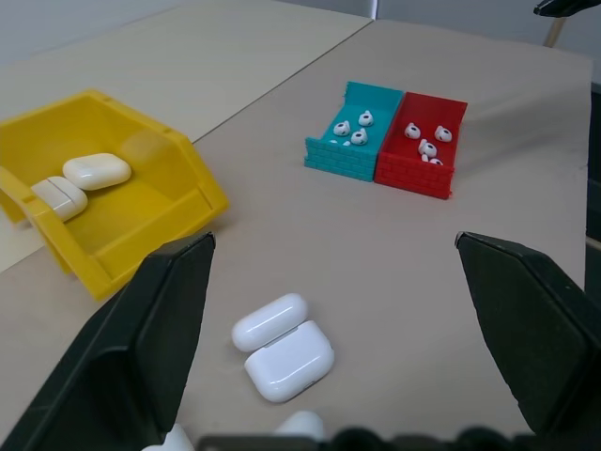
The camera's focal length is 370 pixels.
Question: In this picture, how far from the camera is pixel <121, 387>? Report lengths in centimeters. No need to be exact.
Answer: About 6 cm from the camera.

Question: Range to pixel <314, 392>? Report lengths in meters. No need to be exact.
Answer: Pixel <314, 392> sits about 0.20 m away.

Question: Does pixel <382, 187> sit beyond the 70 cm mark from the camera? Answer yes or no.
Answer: no

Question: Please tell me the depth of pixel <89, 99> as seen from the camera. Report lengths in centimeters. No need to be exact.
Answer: Maybe 33 cm.

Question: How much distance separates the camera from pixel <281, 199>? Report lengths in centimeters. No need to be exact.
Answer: About 33 cm.

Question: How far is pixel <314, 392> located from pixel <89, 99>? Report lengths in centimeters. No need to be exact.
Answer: Close to 31 cm.

